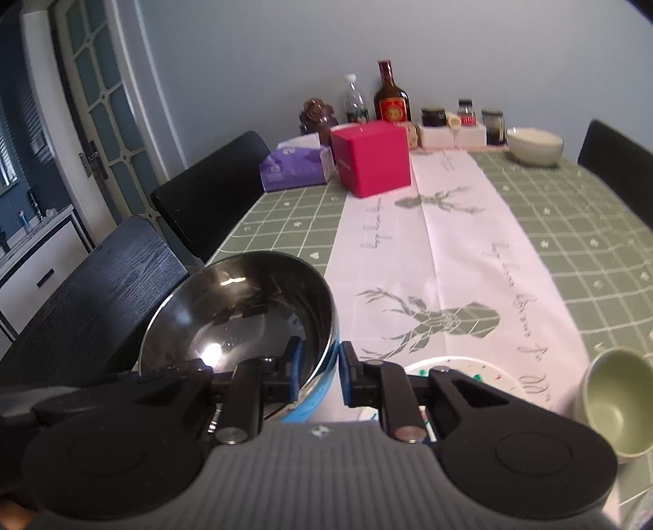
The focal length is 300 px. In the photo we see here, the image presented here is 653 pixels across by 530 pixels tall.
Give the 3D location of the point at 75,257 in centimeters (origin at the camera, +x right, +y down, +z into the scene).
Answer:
(-139.1, -9.7, 131.2)

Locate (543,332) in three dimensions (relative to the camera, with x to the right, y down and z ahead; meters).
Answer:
(0.222, 0.058, 0.244)

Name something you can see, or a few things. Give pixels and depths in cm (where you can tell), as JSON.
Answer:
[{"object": "green bowl", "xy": [620, 403]}, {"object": "white runner", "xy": [457, 261], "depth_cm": 36.0}, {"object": "pink box", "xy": [374, 157], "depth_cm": 51.2}, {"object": "cream bowl", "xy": [534, 144], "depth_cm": 49.2}, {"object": "speckled white plate", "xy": [497, 383]}, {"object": "purple tissue box", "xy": [296, 164], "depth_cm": 62.5}]

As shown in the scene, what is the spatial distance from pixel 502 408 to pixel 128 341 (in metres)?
0.433

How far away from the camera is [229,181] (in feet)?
2.101

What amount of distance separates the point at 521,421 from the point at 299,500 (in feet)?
0.170

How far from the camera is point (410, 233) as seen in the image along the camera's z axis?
42.9 centimetres

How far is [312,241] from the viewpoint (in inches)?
18.37

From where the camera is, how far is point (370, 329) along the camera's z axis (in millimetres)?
308

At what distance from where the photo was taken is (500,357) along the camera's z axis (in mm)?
241

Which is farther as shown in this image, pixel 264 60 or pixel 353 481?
pixel 264 60

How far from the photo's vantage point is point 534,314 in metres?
0.264

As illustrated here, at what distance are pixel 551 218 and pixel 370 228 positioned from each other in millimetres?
308

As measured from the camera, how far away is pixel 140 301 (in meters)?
0.394

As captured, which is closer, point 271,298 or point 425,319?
point 271,298

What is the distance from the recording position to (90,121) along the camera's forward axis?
1143 millimetres

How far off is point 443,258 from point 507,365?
173 millimetres

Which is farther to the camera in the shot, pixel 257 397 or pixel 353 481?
pixel 257 397
